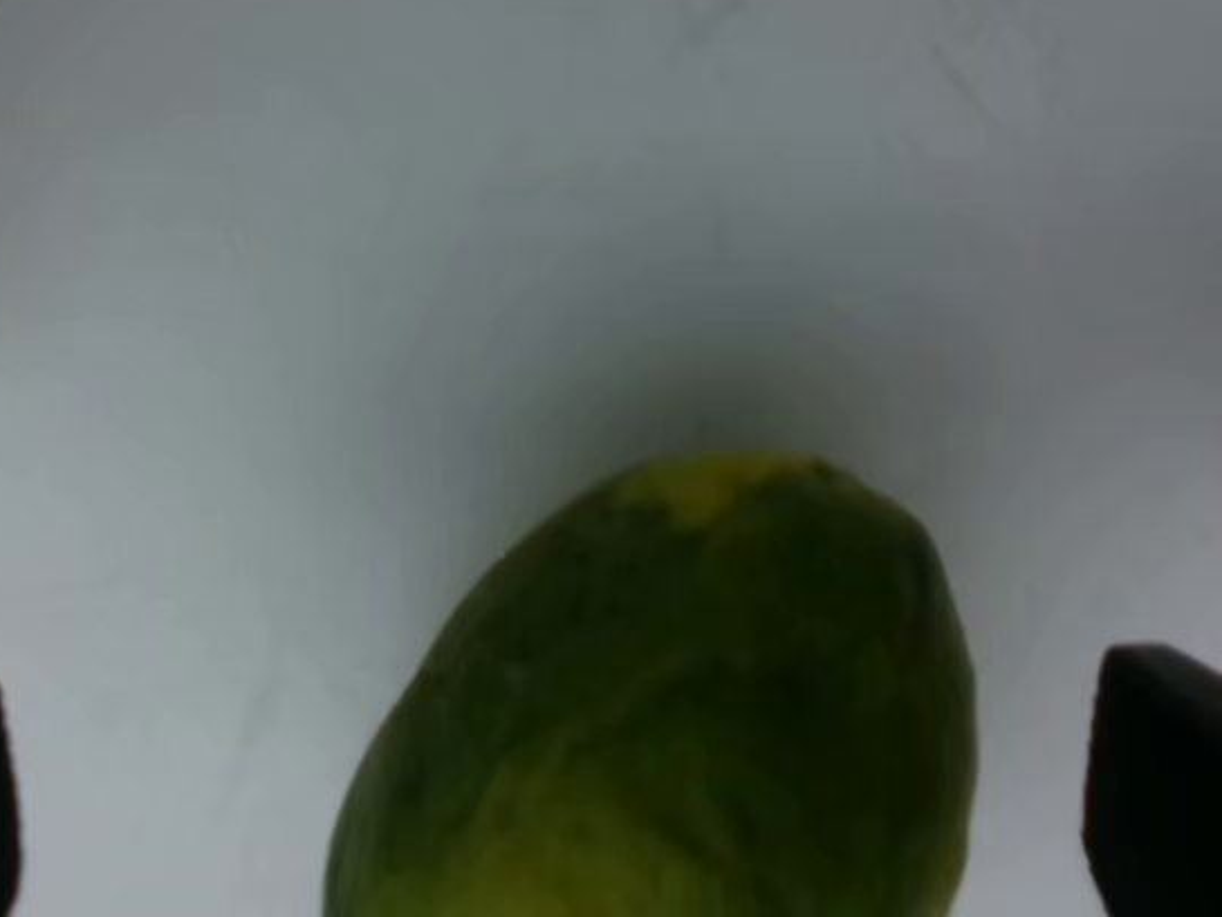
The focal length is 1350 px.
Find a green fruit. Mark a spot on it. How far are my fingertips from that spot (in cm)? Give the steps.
Where the fingertips would meet: at (553, 735), depth ≈ 12.0 cm
Green fruit: at (696, 705), depth ≈ 13.4 cm
Forward = object depth - fingertip depth = 13.4 - 12.0 = 1.4 cm
Right of the fingertips ≈ 1.5 cm
Down from the fingertips ≈ 0.0 cm
Distance = √(forward² + right² + down²) = √(1.4² + 1.5² + 0.0²) = 2.1 cm
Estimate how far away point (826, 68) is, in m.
0.163
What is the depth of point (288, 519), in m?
0.180
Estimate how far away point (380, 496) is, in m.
0.178
